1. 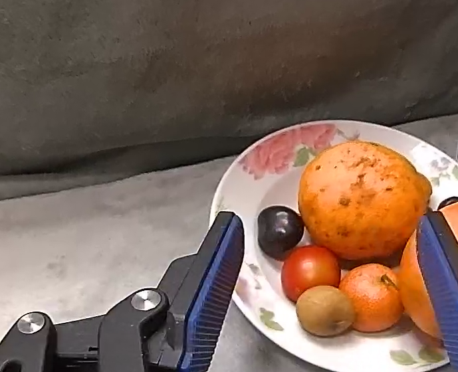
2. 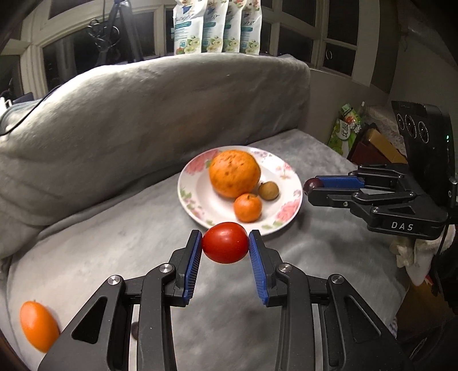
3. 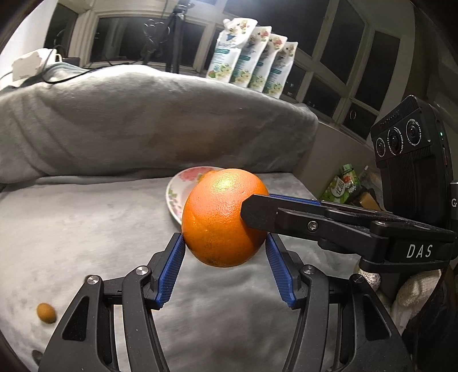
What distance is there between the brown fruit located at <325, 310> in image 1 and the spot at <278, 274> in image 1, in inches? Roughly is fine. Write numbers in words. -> two inches
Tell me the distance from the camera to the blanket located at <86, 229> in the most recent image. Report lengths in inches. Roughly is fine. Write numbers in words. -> eight inches
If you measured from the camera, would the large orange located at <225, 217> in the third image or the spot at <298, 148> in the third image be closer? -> the large orange located at <225, 217> in the third image
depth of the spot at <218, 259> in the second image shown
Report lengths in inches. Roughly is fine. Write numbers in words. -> four inches
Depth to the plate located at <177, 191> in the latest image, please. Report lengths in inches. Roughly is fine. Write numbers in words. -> eleven inches
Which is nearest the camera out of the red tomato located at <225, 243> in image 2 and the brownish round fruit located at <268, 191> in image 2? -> the red tomato
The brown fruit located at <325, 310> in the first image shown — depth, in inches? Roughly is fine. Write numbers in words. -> seven inches
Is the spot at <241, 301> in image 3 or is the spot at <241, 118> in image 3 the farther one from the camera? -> the spot at <241, 118> in image 3
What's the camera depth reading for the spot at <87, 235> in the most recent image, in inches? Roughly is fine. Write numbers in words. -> seven inches
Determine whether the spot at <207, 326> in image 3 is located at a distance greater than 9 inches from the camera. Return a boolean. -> false
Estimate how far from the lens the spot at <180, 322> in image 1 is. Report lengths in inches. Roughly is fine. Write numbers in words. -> three inches
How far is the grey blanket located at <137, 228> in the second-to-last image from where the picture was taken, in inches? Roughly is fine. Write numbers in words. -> nine inches
